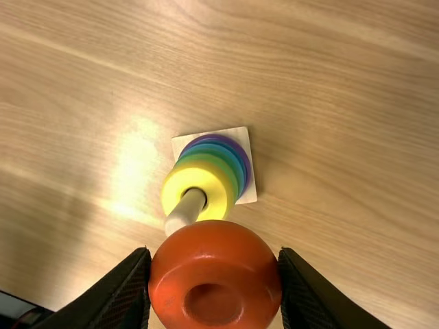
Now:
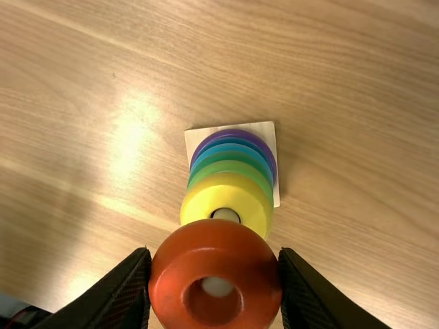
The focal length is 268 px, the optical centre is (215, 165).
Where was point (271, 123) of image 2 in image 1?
[245, 128]
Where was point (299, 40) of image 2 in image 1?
[266, 58]
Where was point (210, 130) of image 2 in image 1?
[193, 136]
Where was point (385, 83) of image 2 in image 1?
[341, 92]
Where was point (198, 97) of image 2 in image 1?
[183, 109]
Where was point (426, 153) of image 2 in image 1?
[384, 151]
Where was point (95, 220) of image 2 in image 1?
[96, 221]
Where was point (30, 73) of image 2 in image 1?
[42, 94]
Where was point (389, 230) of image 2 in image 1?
[359, 222]
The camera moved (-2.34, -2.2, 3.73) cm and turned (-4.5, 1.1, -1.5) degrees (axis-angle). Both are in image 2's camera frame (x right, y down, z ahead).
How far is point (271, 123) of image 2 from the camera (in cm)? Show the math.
Match in image 1: (245, 128)
Lens distortion: small
Without the rotation = (245, 128) rotated by (4.5, -1.1, 1.5) degrees = (241, 107)
Parallax in x = 241 - 271 = -30 px
Pixels from centre = 241 - 215 = 26 px
Depth = (focal length * move right - pixels from centre * move ahead) / parallax = (268 * (-2.34) - 26 * 3.73) / (-30) = (-627.12 - 96.98) / (-30) = -724.1 / (-30) = 24.1 cm
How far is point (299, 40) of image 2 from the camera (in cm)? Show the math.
Match in image 1: (266, 58)
Lens distortion: small
Without the rotation = (266, 58) rotated by (4.5, -1.1, 1.5) degrees = (266, 35)
Parallax in x = 266 - 299 = -33 px
Pixels from centre = 266 - 215 = 51 px
Depth = (focal length * move right - pixels from centre * move ahead) / parallax = (268 * (-2.34) - 51 * 3.73) / (-33) = (-627.12 - 190.23) / (-33) = -817.35 / (-33) = 24.8 cm
